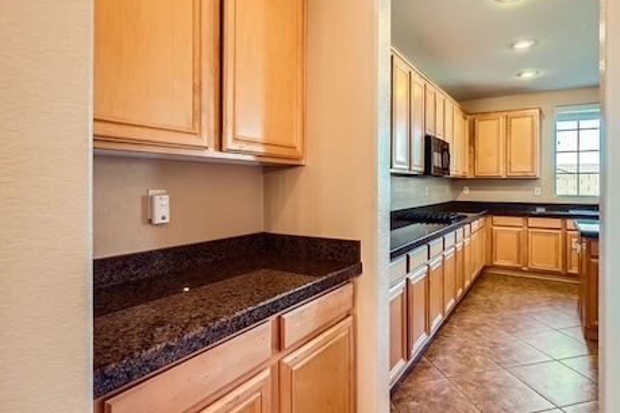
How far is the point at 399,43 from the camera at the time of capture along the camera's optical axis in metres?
3.29

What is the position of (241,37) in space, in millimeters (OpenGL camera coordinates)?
(-267, 678, -1418)

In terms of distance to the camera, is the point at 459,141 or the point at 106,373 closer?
the point at 106,373

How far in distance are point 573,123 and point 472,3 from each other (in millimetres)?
3452

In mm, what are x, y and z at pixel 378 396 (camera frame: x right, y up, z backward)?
(334, -884, -1733)

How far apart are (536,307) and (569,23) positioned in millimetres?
2718

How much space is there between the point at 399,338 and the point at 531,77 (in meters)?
3.80

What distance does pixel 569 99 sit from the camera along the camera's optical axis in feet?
15.2

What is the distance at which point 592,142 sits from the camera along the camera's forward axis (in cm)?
465

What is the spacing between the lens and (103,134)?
107cm

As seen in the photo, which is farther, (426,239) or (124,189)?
(426,239)

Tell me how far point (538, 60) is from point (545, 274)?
275 cm

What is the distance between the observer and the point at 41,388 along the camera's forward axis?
0.59 m

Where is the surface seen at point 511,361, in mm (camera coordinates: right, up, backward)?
(1463, -1109, -2557)

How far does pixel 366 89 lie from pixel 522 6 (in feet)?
6.13

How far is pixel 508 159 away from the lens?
4.90 metres

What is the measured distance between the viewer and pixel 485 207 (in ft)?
17.3

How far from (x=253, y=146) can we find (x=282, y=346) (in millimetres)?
774

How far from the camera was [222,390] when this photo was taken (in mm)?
1088

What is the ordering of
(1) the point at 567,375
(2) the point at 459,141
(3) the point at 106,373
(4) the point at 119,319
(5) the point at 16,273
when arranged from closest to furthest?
(5) the point at 16,273 → (3) the point at 106,373 → (4) the point at 119,319 → (1) the point at 567,375 → (2) the point at 459,141

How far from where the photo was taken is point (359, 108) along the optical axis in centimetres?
162

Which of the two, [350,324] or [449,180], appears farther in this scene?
[449,180]

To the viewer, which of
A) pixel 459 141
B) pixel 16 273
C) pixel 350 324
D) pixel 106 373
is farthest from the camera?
pixel 459 141
